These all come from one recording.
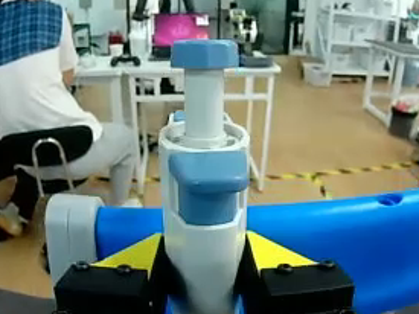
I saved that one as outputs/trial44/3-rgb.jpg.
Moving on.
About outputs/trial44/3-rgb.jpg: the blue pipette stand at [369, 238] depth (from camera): 13 centimetres.
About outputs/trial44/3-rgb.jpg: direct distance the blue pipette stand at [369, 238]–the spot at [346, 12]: 443 centimetres.
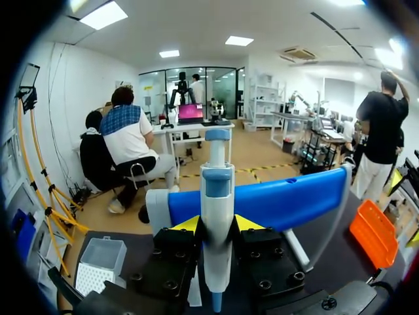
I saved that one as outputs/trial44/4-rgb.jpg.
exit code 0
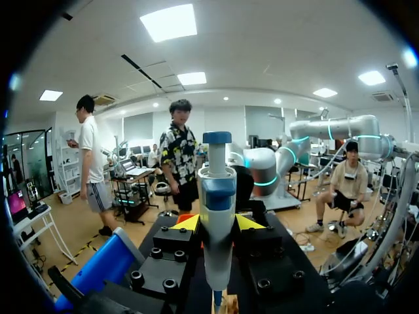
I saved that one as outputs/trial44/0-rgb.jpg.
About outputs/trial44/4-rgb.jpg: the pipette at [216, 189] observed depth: 9 centimetres.
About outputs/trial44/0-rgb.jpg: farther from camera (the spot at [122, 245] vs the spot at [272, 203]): The spot at [272, 203].
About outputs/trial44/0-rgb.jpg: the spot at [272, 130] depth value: 531 centimetres.
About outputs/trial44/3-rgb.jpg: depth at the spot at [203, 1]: 508 centimetres.
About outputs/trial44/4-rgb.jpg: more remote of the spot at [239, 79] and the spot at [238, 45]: The spot at [239, 79].
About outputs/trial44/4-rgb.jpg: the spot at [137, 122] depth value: 87 centimetres.
